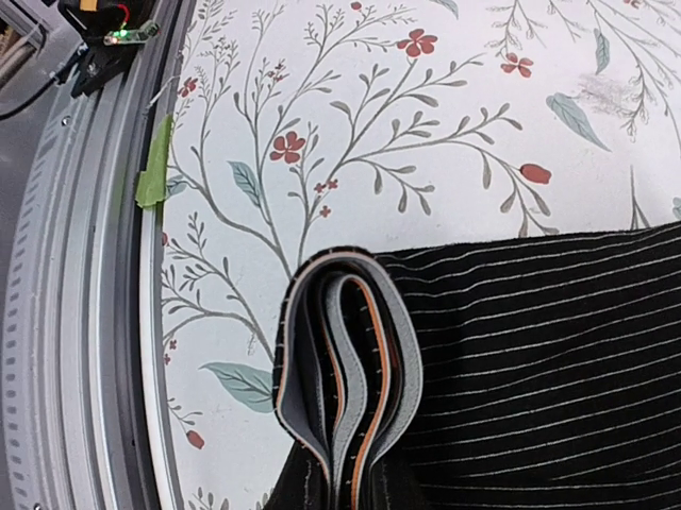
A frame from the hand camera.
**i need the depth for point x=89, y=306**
Roughly 15.2 cm from the viewpoint.

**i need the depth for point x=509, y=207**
Roughly 11.1 cm from the viewpoint.

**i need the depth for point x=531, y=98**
Roughly 12.1 cm from the viewpoint.

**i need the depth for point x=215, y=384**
Roughly 12.1 cm from the viewpoint.

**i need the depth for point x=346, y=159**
Roughly 13.4 cm from the viewpoint.

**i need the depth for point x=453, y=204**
Roughly 11.7 cm from the viewpoint.

